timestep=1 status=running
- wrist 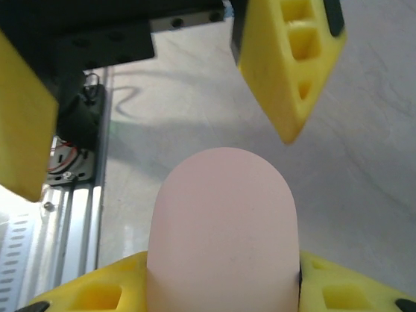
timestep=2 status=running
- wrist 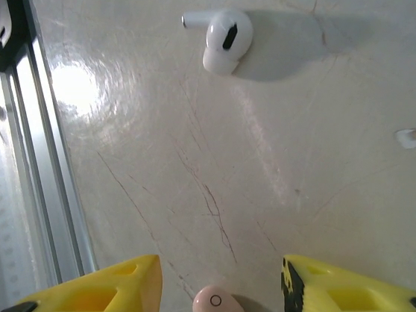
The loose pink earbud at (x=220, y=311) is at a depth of 10.6 centimeters.
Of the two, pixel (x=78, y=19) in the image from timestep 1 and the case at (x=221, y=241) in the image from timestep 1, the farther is pixel (x=78, y=19) in the image from timestep 1.
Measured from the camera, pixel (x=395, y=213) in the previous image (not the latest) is 35.4 centimeters away.
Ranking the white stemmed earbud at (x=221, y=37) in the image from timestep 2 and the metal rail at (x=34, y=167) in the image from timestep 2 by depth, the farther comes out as the metal rail.
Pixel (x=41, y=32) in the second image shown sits 20.0 centimeters from the camera.
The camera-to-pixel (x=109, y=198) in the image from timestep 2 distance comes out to 15.8 centimeters.
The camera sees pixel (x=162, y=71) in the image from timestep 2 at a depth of 13.2 centimeters.
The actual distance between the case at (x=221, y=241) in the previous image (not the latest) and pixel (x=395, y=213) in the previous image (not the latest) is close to 36.5 centimeters.
